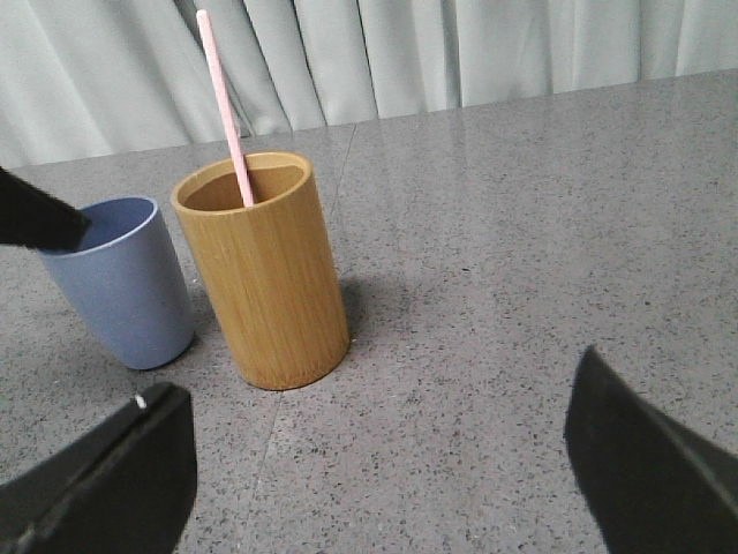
For a narrow frame that holds only half the photo, left or right, which half should go in so the pale pink chopstick seen at [203, 20] is excluded?
Right.
Pushing a blind up over this picture from the bottom, which disappears first: the cup seen at [262, 254] or the pale pink chopstick seen at [203, 20]?
The cup.
